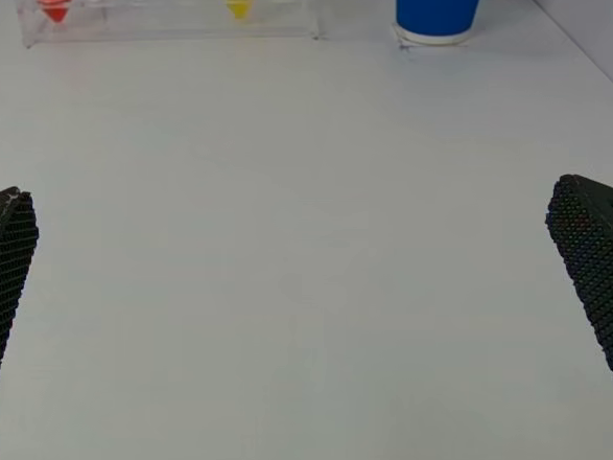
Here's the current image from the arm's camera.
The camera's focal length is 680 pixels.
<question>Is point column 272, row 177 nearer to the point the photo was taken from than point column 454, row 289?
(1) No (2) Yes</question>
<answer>(1) No</answer>
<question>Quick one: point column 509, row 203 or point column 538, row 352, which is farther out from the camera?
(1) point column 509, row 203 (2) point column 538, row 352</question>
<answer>(1) point column 509, row 203</answer>
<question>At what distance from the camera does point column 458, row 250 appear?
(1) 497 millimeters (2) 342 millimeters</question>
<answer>(2) 342 millimeters</answer>
